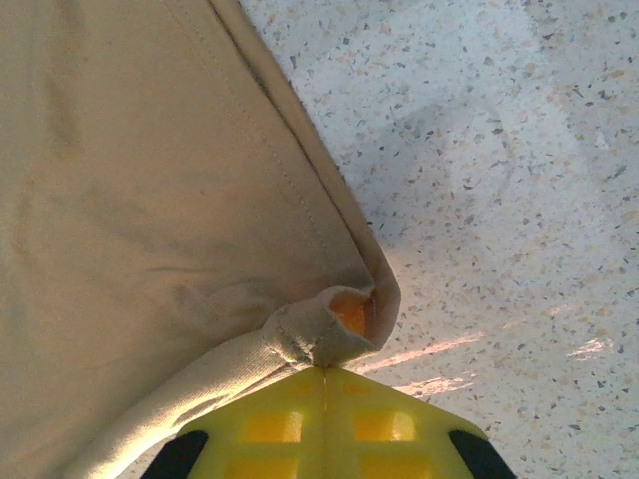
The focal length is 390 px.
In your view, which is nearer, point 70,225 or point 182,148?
point 182,148

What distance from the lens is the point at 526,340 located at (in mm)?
160

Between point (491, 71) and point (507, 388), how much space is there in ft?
0.42

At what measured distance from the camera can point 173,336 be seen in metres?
0.19

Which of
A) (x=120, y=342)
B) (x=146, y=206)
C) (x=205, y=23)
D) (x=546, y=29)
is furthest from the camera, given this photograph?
(x=120, y=342)

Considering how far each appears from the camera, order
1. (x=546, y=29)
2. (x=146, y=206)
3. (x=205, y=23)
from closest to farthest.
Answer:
(x=546, y=29) < (x=205, y=23) < (x=146, y=206)

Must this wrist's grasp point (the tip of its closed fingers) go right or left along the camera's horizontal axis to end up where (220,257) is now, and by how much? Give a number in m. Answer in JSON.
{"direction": "left", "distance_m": 0.046}

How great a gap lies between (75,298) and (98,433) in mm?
79

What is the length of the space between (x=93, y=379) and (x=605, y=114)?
0.26 metres

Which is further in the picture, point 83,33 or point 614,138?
point 83,33

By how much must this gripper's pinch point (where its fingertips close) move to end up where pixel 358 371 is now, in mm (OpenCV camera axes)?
(16, 25, 87)

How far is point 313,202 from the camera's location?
16.0cm

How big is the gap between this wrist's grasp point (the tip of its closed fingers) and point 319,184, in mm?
88

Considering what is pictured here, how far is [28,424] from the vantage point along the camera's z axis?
0.22m

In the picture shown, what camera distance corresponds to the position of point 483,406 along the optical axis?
0.17 metres

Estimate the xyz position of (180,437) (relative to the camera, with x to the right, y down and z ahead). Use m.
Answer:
(-0.022, 0.031, 0.062)

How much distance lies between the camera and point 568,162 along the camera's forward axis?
0.459 feet

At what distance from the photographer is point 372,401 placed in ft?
0.24

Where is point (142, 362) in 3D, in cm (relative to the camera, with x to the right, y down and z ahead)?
(-9.0, 6.0, 19.5)

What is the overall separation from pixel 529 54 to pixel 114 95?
163 mm

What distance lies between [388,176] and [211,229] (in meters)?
0.08

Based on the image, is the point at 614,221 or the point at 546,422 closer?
the point at 614,221

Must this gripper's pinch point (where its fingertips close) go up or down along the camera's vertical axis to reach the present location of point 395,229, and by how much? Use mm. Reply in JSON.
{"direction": "up", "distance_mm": 41}

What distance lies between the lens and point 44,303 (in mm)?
197

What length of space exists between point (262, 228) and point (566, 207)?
0.12m

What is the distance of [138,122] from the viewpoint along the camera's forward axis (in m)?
0.17

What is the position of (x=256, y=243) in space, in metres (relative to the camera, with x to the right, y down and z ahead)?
(-0.028, 0.000, 0.169)
